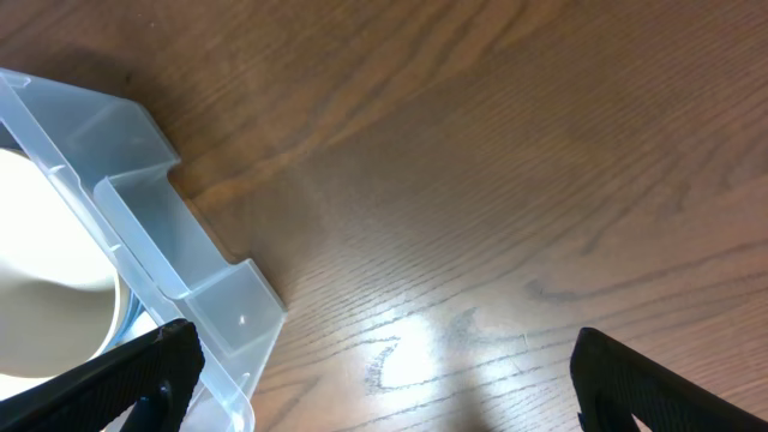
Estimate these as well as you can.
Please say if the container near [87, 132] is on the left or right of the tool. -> Left.
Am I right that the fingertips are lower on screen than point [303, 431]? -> No.
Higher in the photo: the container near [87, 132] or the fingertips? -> The container near [87, 132].
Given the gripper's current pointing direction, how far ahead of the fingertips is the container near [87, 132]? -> 7.3 in.
